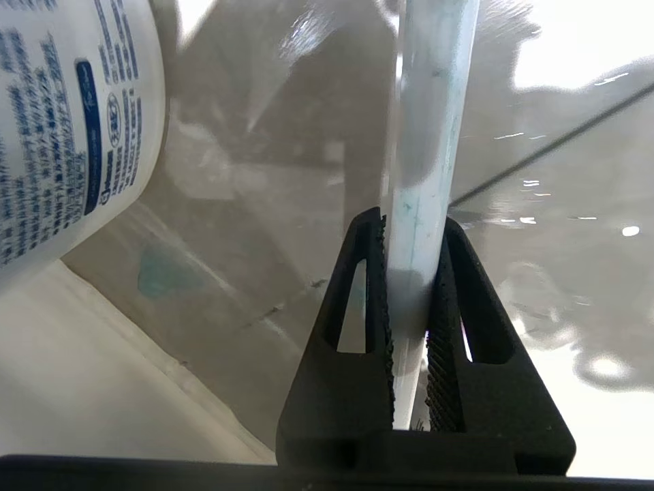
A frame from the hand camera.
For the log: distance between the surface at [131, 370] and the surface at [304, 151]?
approximately 0.110 metres

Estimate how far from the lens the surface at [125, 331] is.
approximately 0.179 metres

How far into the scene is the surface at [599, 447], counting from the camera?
approximately 0.187 metres

